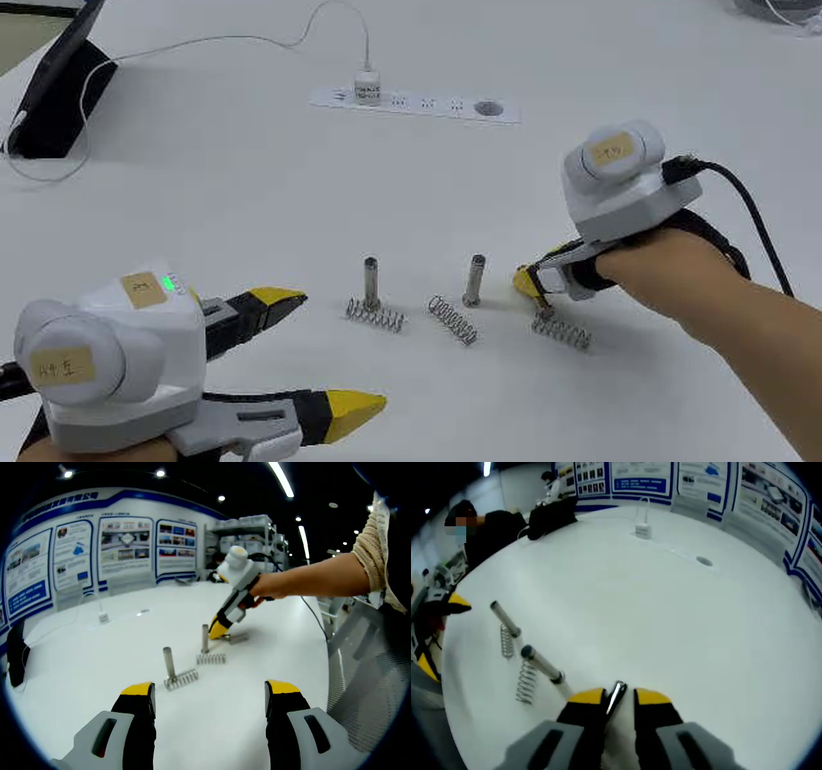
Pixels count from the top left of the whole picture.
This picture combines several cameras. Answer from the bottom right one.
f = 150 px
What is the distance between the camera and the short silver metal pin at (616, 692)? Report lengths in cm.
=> roughly 11.2 cm
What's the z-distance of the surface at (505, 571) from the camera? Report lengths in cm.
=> roughly 29.2 cm
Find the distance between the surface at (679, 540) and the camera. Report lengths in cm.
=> roughly 35.3 cm
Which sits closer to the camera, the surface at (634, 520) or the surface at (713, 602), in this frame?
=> the surface at (713, 602)
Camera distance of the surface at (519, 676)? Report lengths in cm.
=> roughly 12.7 cm
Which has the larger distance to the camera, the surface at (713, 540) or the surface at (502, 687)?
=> the surface at (713, 540)
